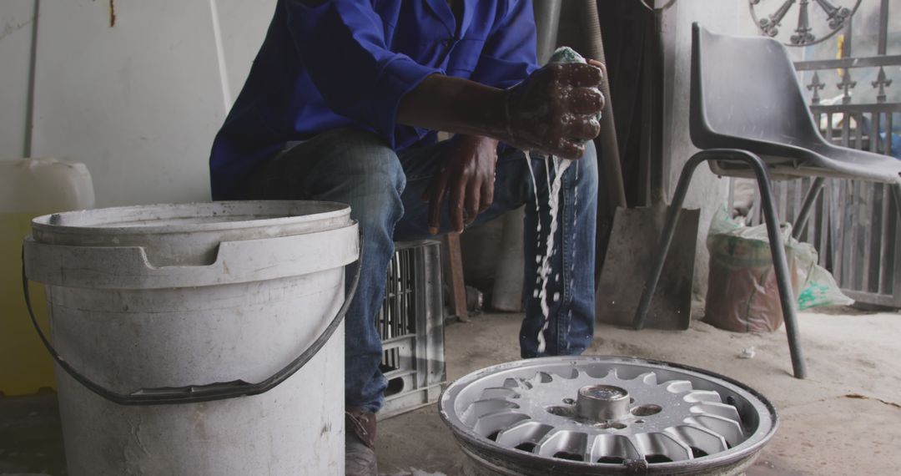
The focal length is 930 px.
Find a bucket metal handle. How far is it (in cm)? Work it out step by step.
Location: (208, 387)
Edge pixels: (62, 369), (324, 344)
Apparent span = √((324 - 62)² + (369 - 344)²) = 263 px
Physical span ≈ 26.7 cm
Distance = focal length · physical span / apparent span = 930 · 26.7 / 263 = 94.4 cm
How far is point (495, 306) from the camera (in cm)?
220.9
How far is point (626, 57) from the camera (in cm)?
233.8
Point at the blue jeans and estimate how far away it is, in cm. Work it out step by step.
Location: (406, 218)
Edge pixels: (247, 183), (593, 275)
Apparent span = √((593 - 247)² + (275 - 183)²) = 358 px
Physical span ≈ 50.1 cm
Distance = focal length · physical span / apparent span = 930 · 50.1 / 358 = 130.1 cm
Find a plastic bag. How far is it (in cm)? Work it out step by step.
Location: (757, 278)
Edge pixels: (710, 267), (851, 299)
Apparent span = √((851 - 710)² + (299 - 267)²) = 145 px
Physical span ≈ 32.0 cm
Distance = focal length · physical span / apparent span = 930 · 32.0 / 145 = 205.2 cm
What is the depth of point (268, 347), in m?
0.981
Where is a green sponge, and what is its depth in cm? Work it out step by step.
Location: (567, 58)
Edge pixels: (560, 47), (600, 119)
Apparent span = √((600 - 560)² + (119 - 47)²) = 82 px
Physical span ≈ 10.6 cm
Distance = focal length · physical span / apparent span = 930 · 10.6 / 82 = 120.2 cm
